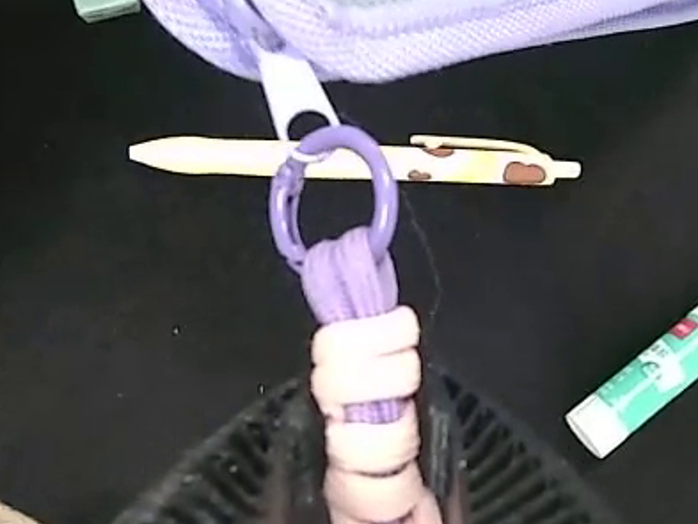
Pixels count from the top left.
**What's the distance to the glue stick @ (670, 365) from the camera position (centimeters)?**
I'd say 29.0cm.

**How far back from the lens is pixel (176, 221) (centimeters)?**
The camera is 25.9cm from pixel (176, 221).

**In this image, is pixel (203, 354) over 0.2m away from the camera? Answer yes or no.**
yes

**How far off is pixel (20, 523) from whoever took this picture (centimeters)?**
It's 25.5cm away.

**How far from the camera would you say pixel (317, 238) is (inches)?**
Looks like 10.5in.

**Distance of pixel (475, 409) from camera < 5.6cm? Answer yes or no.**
no

